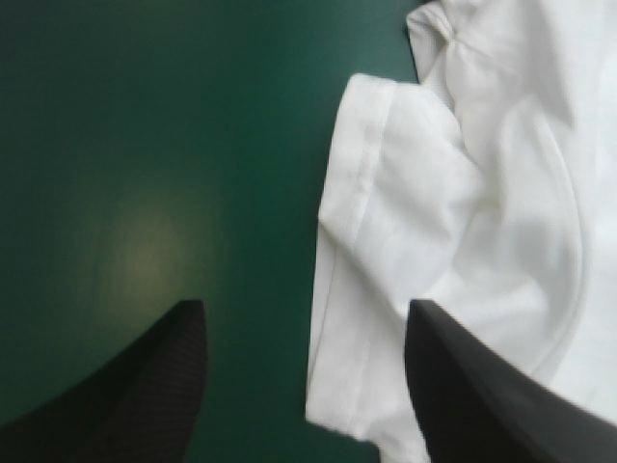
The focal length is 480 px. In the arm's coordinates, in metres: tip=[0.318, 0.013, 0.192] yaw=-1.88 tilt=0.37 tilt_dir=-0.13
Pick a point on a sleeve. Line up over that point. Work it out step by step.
Sleeve: at (362, 242)
Spot straight below the gripper: (323, 270)
Gap right in the picture ≈ 0.019 m
Gap up in the picture ≈ 0.013 m
Picture right, in the arm's axes = (cos(yaw), sin(yaw)) = (cos(-1.88), sin(-1.88)) = (-0.304, -0.953)
Picture up, in the arm's axes = (-sin(yaw), cos(yaw)) = (0.953, -0.304)
Move = gap right × picture right + gap up × picture up = 0.019 × (-0.304, -0.953) + 0.013 × (0.953, -0.304) = (0.007, -0.022) m
Target = tip + move = (0.318, 0.013) + (0.007, -0.022) = (0.325, -0.009) m
Length of the move = √(0.007² + (-0.022)²) = 0.023 m
Lined up before moving (within 0.02 m)? 0.023 ≥ 0.02, so no
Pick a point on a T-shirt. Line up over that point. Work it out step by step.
T-shirt: at (520, 194)
Spot straight below the gripper: (323, 270)
Gap right in the picture ≈ 0.086 m
Gap up in the picture ≈ 0.035 m
Picture right, in the arm's axes = (cos(yaw), sin(yaw)) = (cos(-1.88), sin(-1.88)) = (-0.304, -0.953)
Picture up, in the arm's axes = (-sin(yaw), cos(yaw)) = (0.953, -0.304)
Move = gap right × picture right + gap up × picture up = 0.086 × (-0.304, -0.953) + 0.035 × (0.953, -0.304) = (0.007, -0.093) m
Target = tip + move = (0.318, 0.013) + (0.007, -0.093) = (0.325, -0.080) m
Length of the move = √(0.007² + (-0.093)²) = 0.093 m
Lined up before moving (within 0.02 m)? 0.093 ≥ 0.02, so no
